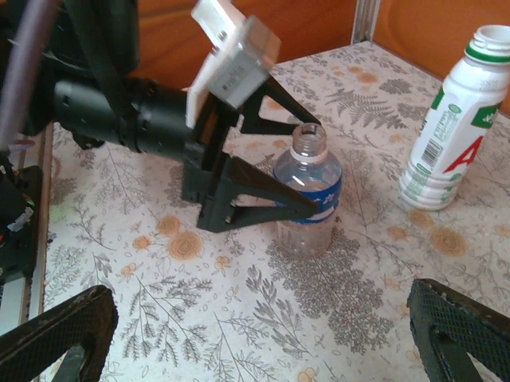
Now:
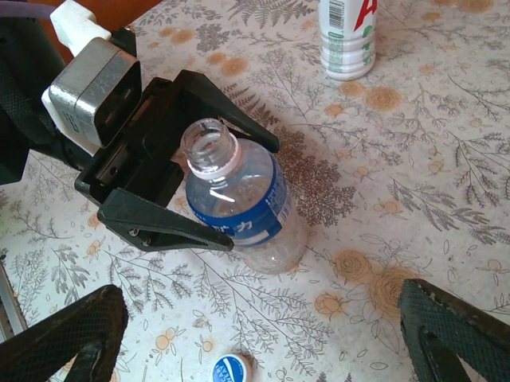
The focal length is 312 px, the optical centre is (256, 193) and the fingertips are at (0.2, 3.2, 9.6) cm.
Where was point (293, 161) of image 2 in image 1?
[341, 268]
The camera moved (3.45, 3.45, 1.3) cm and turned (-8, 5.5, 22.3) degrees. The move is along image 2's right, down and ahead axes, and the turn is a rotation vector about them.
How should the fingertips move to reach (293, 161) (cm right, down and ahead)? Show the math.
In image 1: (341, 268)
Lens distortion: small
Without the rotation = (341, 268) rotated by (8, -5.5, -22.3) degrees = (322, 193)
Parallax in y = 193 - 161 = 32 px
Pixels from centre = 193 - 193 = 0 px
Depth = (focal length × move down - pixels from centre × move ahead) / parallax = (312 × 3.45 - 0 × 1.3) / 32 = (1076.4 - 0) / 32 = 1076.4 / 32 = 33.6 cm
Right of the camera ≈ 4.1 cm
Down from the camera ≈ -3.6 cm
From the fingertips = (right, down, depth) - fingertips = (4.1, -3.6, 33.6) - (0.2, 3.2, 9.6) = (3.9, -6.8, 24.0) cm
Between the fingers? no
